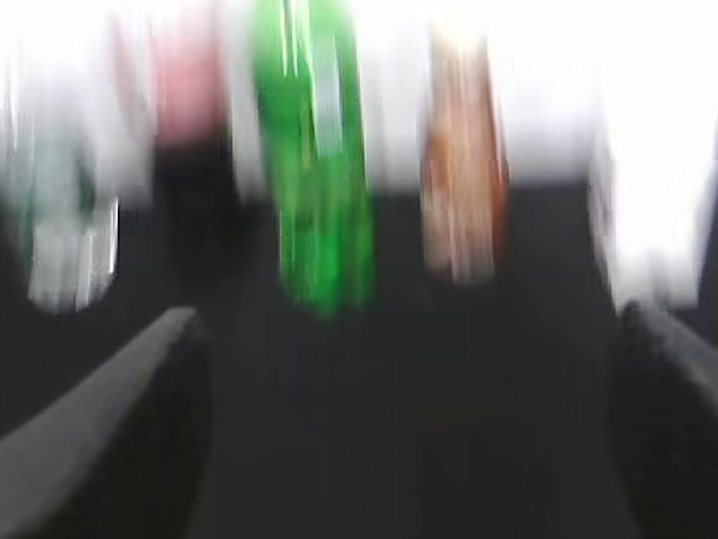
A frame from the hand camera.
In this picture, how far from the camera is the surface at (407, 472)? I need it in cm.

I'd say 44.6 cm.

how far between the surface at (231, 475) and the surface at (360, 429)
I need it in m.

Estimated: 0.077 m.

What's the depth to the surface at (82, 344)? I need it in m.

0.545 m from the camera.

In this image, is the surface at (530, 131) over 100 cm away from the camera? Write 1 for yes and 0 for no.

0

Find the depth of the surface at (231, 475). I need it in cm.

Roughly 46.0 cm.

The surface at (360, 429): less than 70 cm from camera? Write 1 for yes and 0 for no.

1

